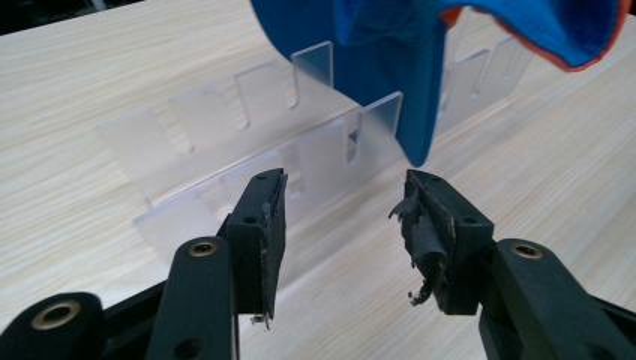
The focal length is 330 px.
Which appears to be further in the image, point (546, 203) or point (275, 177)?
point (546, 203)

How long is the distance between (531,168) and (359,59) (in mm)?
148

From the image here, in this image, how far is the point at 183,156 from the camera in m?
0.20

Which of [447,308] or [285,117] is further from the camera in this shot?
[285,117]

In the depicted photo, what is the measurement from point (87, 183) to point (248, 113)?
0.405 ft

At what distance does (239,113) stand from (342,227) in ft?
0.33

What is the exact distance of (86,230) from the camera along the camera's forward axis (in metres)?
0.20

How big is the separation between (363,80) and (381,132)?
3.9cm

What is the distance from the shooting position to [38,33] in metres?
0.35

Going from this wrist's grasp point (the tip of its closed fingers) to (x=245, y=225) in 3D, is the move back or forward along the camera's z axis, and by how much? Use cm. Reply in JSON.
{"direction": "back", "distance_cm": 3.9}

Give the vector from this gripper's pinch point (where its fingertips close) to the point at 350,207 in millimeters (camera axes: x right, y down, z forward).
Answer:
(11, 10, 98)

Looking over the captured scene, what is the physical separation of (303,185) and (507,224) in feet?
0.43

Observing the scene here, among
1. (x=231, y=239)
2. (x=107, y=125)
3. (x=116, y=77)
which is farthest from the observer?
(x=116, y=77)

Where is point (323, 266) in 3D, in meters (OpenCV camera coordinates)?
(0.003, 0.049, 0.186)

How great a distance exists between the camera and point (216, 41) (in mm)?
339

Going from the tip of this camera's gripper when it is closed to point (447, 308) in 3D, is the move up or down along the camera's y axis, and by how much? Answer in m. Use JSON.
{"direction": "down", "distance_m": 0.024}

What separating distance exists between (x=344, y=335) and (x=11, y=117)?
311mm

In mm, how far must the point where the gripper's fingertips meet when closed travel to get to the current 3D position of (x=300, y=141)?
52

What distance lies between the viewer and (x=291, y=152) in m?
0.16

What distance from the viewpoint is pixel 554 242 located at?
0.643 ft

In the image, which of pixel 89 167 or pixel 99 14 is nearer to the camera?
pixel 89 167

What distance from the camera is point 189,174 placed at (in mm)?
213

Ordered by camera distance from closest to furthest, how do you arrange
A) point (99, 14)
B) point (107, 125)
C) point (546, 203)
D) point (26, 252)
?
point (107, 125), point (26, 252), point (546, 203), point (99, 14)

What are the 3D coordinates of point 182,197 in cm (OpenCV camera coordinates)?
(-5.6, 0.7, 13.4)

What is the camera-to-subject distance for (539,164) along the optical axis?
9.26 inches

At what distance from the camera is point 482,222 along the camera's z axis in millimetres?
76

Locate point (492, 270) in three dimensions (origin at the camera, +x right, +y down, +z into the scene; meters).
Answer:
(0.039, 0.020, 0.072)
